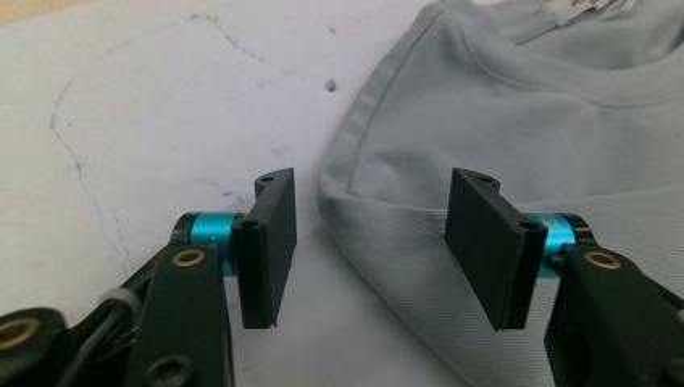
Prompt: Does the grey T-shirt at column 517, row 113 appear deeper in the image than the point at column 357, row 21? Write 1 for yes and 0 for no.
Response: 0

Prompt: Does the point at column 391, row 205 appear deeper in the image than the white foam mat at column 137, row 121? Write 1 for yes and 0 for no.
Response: 0

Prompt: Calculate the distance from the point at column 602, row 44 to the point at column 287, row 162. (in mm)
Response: About 145 mm apart.

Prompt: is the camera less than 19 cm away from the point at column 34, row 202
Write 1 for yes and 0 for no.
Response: 1

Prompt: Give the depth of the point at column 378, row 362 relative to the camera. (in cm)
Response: It's 9.5 cm away.

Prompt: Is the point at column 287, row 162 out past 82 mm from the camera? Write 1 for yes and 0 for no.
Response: 1

